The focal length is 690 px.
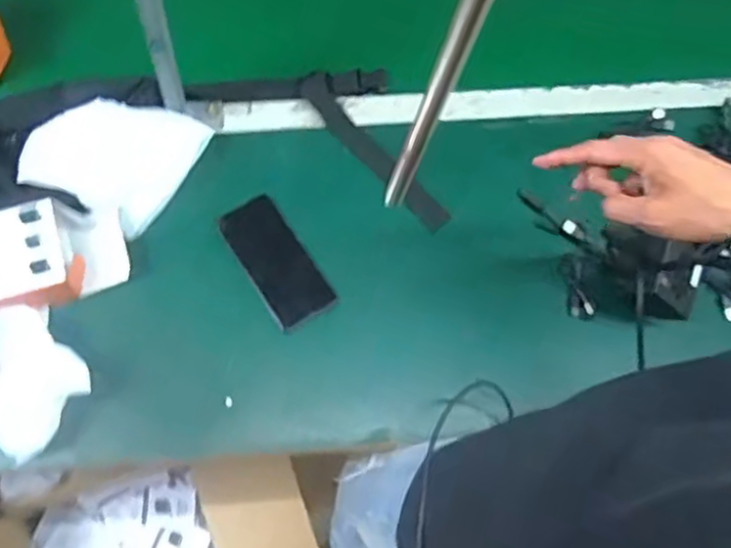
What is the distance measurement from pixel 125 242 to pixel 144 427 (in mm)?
210

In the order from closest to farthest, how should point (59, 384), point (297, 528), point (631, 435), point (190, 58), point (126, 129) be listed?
point (631, 435) → point (59, 384) → point (126, 129) → point (190, 58) → point (297, 528)

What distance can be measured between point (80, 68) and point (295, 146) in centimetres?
57.4

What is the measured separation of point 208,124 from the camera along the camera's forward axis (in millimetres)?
832

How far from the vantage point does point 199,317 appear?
2.456ft

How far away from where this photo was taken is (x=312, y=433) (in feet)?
2.405

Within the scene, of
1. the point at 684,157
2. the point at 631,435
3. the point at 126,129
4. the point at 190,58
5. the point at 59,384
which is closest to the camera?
the point at 631,435

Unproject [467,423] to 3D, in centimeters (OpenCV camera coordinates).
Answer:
(10.1, 15.6, 74.3)

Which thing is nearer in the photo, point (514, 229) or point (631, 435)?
point (631, 435)

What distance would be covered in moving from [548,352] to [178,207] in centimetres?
45.3

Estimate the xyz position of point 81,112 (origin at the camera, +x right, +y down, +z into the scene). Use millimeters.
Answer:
(-326, -185, 747)

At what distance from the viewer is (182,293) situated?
0.753m

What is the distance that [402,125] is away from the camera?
2.844 ft

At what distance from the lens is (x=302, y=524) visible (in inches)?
46.39

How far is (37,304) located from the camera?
27.84 inches

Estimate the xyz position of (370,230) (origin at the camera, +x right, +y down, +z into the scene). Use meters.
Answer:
(0.001, -0.052, 0.819)

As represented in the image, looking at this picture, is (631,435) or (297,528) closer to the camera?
(631,435)

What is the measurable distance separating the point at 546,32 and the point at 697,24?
248mm

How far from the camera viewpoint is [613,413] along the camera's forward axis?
0.475 m

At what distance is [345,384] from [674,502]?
18.32 inches

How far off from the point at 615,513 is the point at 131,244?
0.576m

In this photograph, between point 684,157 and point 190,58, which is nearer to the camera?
point 684,157

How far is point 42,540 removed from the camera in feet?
3.878
